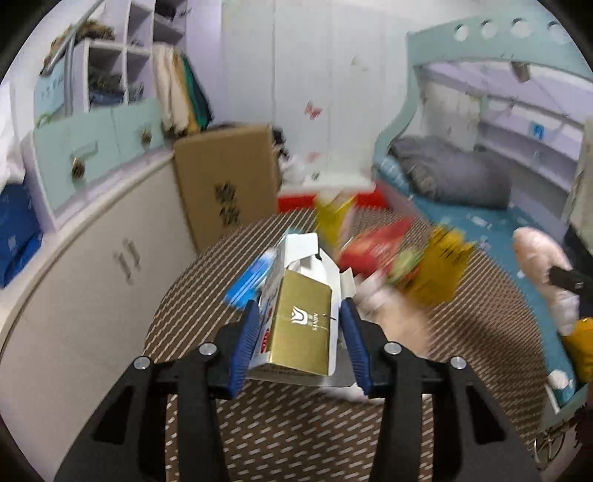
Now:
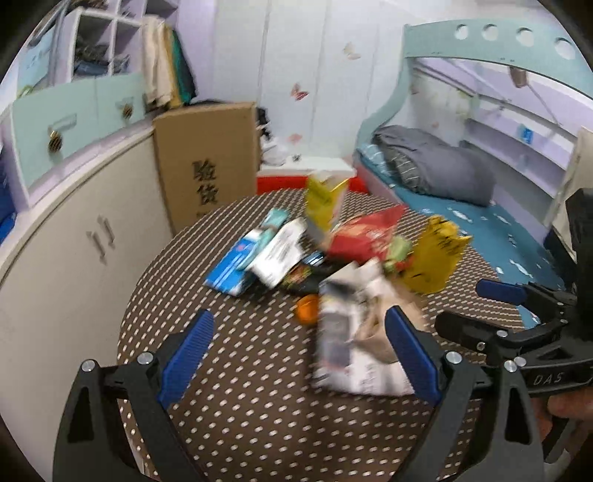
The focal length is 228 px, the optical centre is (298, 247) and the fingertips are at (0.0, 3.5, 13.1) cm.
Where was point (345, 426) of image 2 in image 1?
[345, 431]
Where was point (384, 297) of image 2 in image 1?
[386, 307]
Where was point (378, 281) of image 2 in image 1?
[381, 292]
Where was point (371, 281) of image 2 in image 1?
[375, 292]
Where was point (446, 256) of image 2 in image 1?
[451, 264]
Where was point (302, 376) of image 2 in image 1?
[309, 383]
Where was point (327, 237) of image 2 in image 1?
[336, 253]
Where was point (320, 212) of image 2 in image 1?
[329, 231]
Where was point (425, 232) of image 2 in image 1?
[429, 242]
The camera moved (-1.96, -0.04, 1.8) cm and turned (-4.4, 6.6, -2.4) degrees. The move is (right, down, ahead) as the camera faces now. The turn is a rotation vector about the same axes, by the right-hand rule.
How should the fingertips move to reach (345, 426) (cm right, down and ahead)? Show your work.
In image 1: (345, 431)
Lens distortion: significant, but it mostly cancels in the depth
With the camera's turn undone = (345, 431) rotated by (4.4, -6.6, 2.4) degrees = (309, 403)
Disparity in x = 309 - 345 = -36 px
Pixels from centre = 309 - 298 = 11 px
Depth = (focal length * move right - pixels from centre * move ahead) / disparity = (228 * (-1.96) - 11 * 1.8) / (-36) = (-446.88 - 19.8) / (-36) = -466.68 / (-36) = 13.0 cm
Right of the camera: about 3.5 cm
Down from the camera: about 13.5 cm
Offset = (right, down, depth) - fingertips = (3.5, 13.5, 13.0) - (0.0, 3.5, 13.1) = (3.5, 10.0, -0.1) cm
Between the fingers? no
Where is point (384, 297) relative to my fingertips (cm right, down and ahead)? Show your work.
In image 1: (386, 307)
Lens distortion: small
With the camera's turn undone = (386, 307) rotated by (4.4, -6.6, 2.4) degrees = (354, 290)
Disparity in x = 354 - 384 = -30 px
Pixels from centre = 354 - 298 = 56 px
Depth = (focal length * move right - pixels from centre * move ahead) / disparity = (228 * (-1.96) - 56 * 1.8) / (-30) = (-446.88 - 100.8) / (-30) = -547.68 / (-30) = 18.3 cm
Right of the camera: about 7.4 cm
Down from the camera: about 4.3 cm
Offset = (right, down, depth) - fingertips = (7.4, 4.3, 18.3) - (0.0, 3.5, 13.1) = (7.4, 0.8, 5.2) cm
Between the fingers? no
